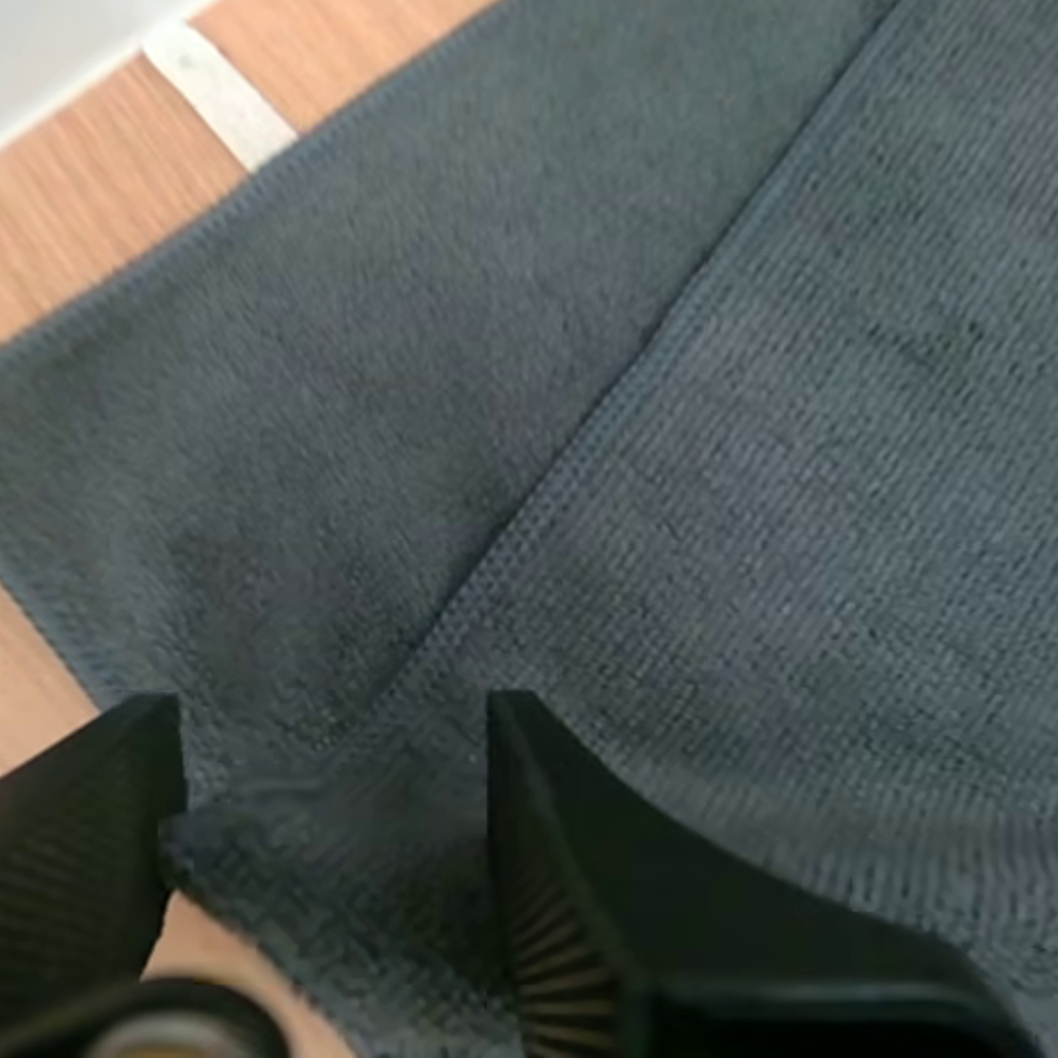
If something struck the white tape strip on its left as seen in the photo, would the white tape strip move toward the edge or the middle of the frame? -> The middle.
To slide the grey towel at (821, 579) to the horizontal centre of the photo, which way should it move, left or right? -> Left.
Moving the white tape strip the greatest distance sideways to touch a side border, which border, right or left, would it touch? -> Right.
